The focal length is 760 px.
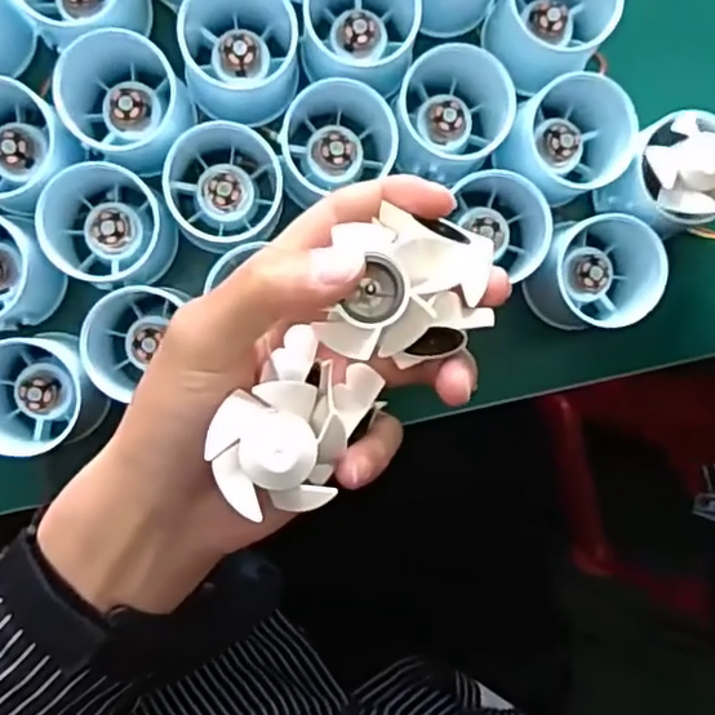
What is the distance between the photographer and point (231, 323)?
0.762 feet

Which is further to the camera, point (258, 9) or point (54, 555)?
point (258, 9)

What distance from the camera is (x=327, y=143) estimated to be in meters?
0.353

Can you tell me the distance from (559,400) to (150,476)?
2.897 feet

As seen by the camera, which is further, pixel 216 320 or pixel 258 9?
pixel 258 9

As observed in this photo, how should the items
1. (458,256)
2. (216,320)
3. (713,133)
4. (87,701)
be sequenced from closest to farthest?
(216,320), (458,256), (87,701), (713,133)

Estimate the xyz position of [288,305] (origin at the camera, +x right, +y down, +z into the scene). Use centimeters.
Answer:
(-2.1, -1.6, 22.7)

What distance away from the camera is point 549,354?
39.2cm

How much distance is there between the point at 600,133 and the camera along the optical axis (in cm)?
37.5

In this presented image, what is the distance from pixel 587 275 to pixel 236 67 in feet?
0.629

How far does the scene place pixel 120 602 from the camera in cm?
27.7

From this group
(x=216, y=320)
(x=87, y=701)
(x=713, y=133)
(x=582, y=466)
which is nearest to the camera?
(x=216, y=320)

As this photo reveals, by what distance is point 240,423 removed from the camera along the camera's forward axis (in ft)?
0.784

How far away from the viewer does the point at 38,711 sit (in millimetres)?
282

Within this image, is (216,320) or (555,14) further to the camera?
(555,14)

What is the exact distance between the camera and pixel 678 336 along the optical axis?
15.35 inches

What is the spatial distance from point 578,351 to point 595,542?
2.472ft

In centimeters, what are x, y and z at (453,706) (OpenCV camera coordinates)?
(6.8, 24.9, 54.0)

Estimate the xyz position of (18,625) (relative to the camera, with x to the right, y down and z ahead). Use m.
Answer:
(-0.125, 0.099, 0.280)

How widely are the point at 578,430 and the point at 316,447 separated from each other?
0.883 m

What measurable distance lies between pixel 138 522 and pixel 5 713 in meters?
0.095

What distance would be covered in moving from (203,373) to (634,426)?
885 millimetres

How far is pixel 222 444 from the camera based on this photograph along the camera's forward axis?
0.776 feet
